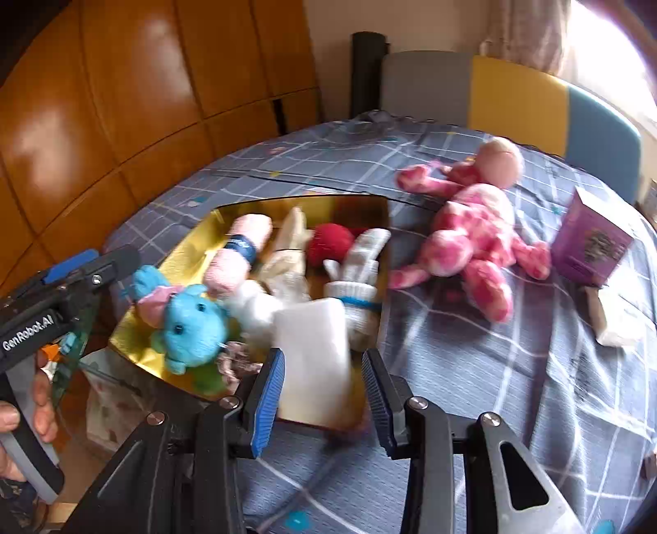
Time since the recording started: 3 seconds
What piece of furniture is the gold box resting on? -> The gold box is resting on a bed.
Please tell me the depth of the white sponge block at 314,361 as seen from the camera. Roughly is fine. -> 18 cm.
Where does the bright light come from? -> Bright daylight comes from the window at the upper right.
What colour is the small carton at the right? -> The small carton is purple.
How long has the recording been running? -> 3 seconds
